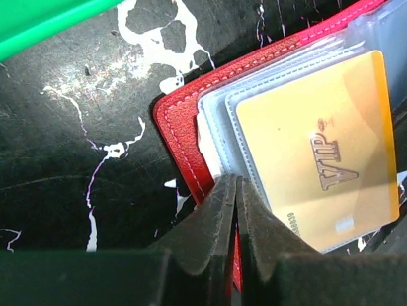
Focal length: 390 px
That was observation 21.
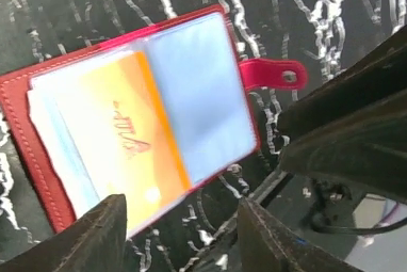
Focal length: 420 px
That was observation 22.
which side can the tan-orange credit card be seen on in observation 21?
Right
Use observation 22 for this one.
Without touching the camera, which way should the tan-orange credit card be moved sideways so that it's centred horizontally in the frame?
Right
